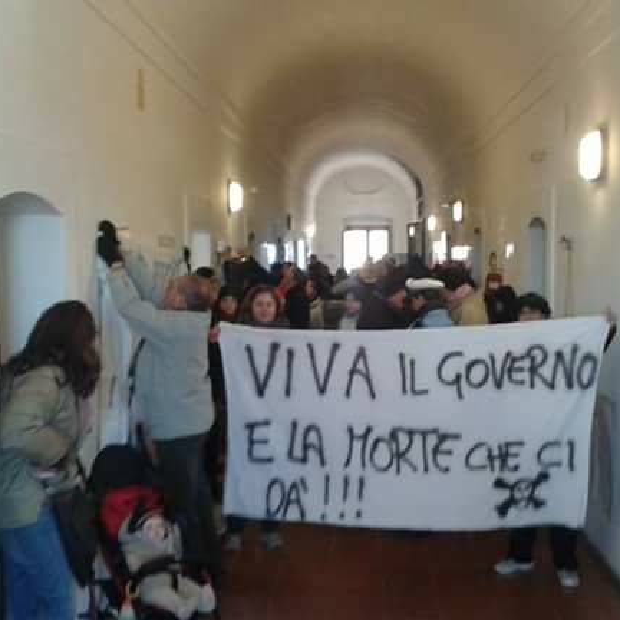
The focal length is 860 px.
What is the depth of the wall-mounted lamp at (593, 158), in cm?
525.8
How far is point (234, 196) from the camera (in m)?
8.805
